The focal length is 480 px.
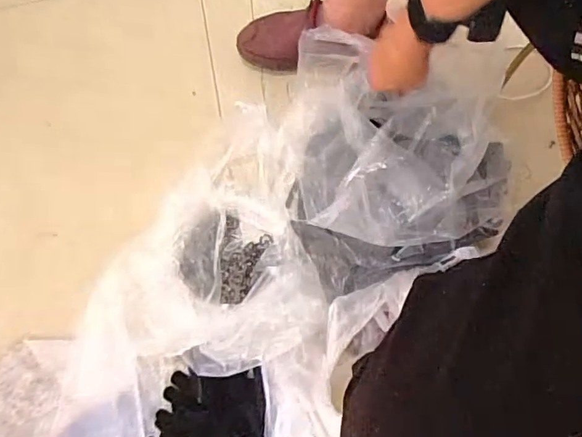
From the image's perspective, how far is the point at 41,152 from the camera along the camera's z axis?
2.714 ft

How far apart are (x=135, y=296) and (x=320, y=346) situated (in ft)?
0.896

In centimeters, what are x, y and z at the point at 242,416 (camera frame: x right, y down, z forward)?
(-5.3, 25.2, 70.3)

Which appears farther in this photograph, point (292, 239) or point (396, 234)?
point (292, 239)

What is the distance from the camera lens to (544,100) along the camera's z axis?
0.677 metres

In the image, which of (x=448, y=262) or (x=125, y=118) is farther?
(x=125, y=118)

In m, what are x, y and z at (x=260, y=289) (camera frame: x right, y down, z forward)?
(-0.034, 0.089, 0.685)

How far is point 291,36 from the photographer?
28.21 inches

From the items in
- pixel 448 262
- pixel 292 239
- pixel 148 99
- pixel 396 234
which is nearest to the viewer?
pixel 396 234

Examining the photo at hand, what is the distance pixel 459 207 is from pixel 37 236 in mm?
638

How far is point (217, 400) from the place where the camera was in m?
0.714

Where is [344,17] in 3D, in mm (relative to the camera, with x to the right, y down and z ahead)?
(73, -278, 635)

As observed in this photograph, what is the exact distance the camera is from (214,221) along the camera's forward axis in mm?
711

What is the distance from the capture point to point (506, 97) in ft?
2.251

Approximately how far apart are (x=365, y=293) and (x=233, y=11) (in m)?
0.515

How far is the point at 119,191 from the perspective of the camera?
2.733ft

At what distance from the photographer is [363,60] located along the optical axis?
58.0cm

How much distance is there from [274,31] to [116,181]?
0.342m

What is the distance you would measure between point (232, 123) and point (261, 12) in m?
0.205

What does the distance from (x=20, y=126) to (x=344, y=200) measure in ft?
1.781

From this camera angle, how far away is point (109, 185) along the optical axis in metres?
0.831

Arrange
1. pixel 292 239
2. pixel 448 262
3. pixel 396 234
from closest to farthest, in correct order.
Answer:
pixel 396 234
pixel 448 262
pixel 292 239

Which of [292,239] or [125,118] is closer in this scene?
[292,239]
